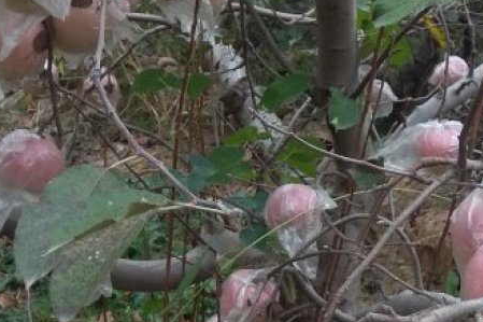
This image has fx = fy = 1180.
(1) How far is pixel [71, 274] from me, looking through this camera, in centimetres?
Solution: 80.9 centimetres or so.
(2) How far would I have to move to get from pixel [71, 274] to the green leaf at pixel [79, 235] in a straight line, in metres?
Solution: My estimate is 0.082 metres.
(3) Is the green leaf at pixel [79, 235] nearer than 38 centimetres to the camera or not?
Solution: No.
